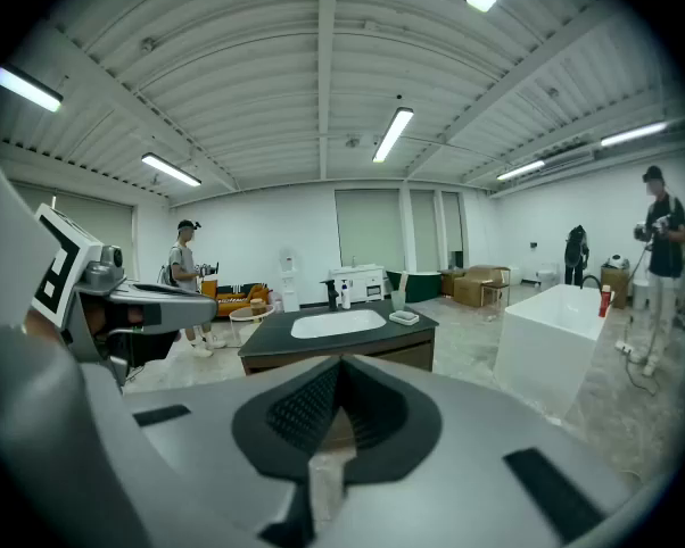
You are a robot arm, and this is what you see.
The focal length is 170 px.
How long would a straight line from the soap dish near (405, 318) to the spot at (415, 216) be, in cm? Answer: 357.6
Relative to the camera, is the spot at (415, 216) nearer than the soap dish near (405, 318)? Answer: No.
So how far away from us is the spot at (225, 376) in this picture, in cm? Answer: 128.5
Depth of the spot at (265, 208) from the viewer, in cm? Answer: 317.7
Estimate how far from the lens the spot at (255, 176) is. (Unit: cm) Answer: 286.3
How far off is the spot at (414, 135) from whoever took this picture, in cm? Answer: 204.5
